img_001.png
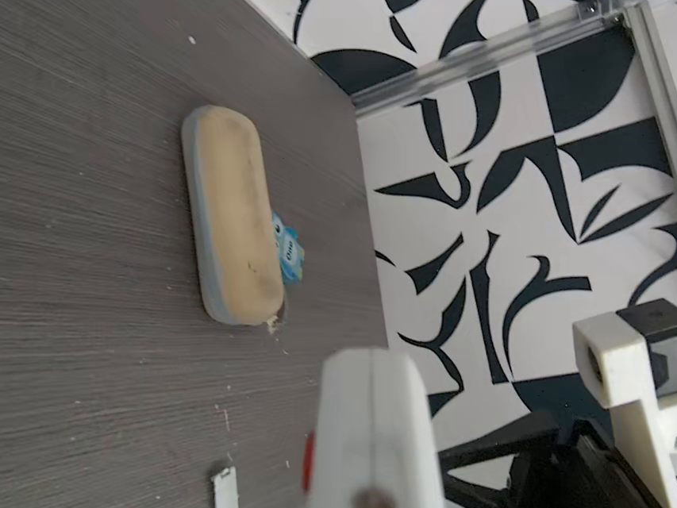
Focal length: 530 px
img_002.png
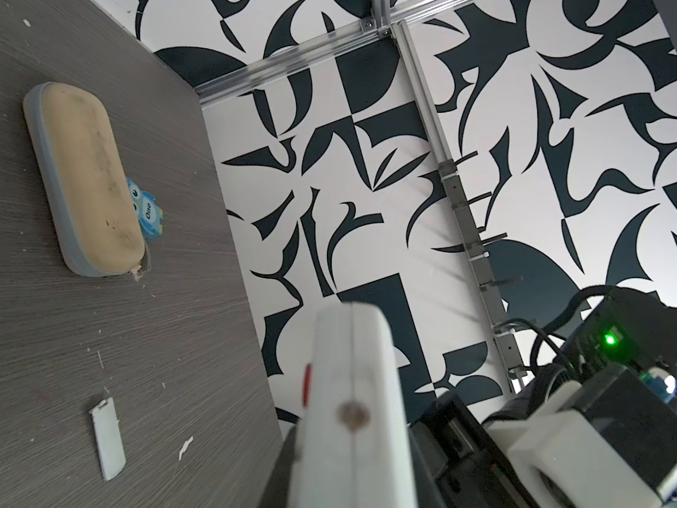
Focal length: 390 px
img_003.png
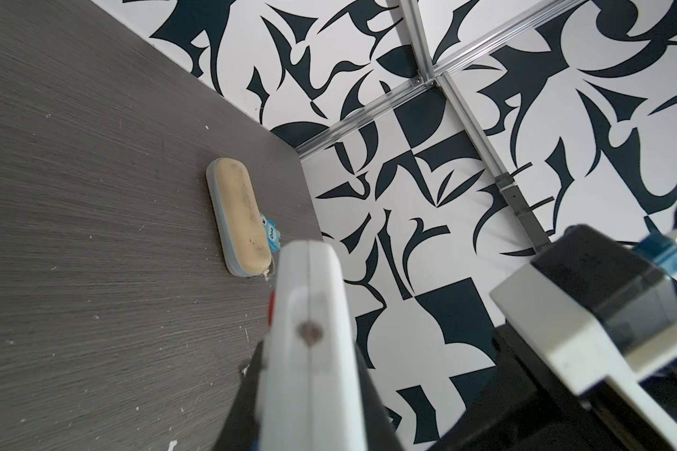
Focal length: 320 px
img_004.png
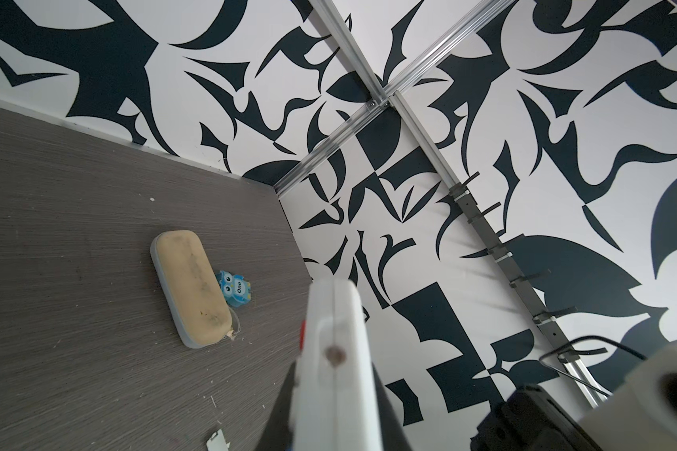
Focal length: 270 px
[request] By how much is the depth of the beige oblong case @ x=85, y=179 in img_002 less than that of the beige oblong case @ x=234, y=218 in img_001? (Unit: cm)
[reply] 8.4
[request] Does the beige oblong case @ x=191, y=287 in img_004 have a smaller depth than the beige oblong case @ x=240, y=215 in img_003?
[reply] Yep
